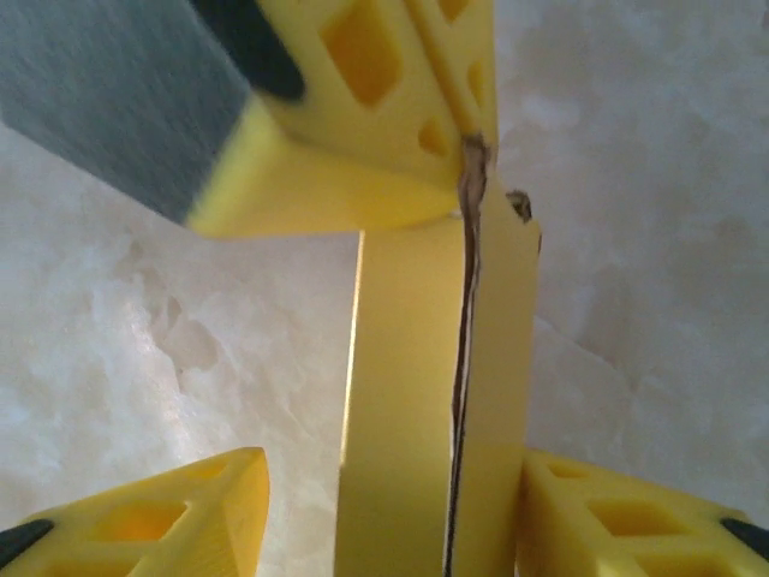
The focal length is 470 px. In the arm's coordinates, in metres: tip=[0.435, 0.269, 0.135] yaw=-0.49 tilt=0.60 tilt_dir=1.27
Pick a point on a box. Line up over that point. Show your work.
Box: pixel (409, 362)
Going straight down, the gripper lands at: (387, 472)
Offset right in the picture ≈ 0.006 m
Offset up in the picture ≈ 0.023 m
Picture right, in the arm's axes = (cos(yaw), sin(yaw)) = (cos(-0.49), sin(-0.49)) = (0.882, -0.471)
Picture up, in the arm's axes = (-sin(yaw), cos(yaw)) = (0.471, 0.882)
Move = offset right × picture right + offset up × picture up = 0.006 × (0.882, -0.471) + 0.023 × (0.471, 0.882) = (0.016, 0.017) m
Goal = tip + move = (0.435, 0.269) + (0.016, 0.017) = (0.451, 0.286) m
Length of the move = √(0.016² + 0.017²) = 0.023 m
Lined up before the move (within 0.02 m)? 0.023 ≥ 0.02, so no
